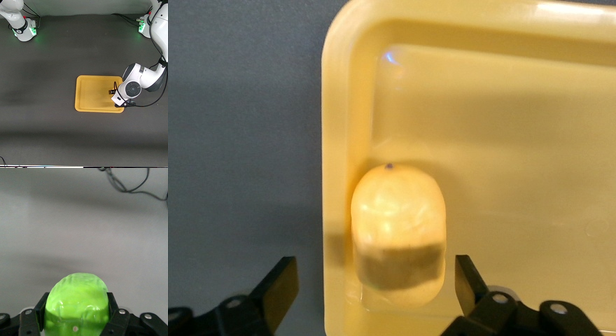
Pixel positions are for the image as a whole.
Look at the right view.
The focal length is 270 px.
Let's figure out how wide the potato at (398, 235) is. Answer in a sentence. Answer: I'd put it at 0.055 m.
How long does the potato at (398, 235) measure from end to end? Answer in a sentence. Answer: I'd guess 0.091 m.
